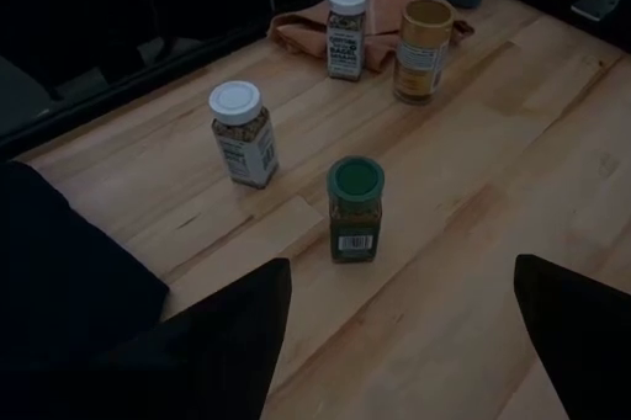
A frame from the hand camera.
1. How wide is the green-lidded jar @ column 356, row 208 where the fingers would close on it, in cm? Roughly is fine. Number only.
4
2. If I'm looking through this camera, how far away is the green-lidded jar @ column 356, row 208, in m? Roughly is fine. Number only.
0.31
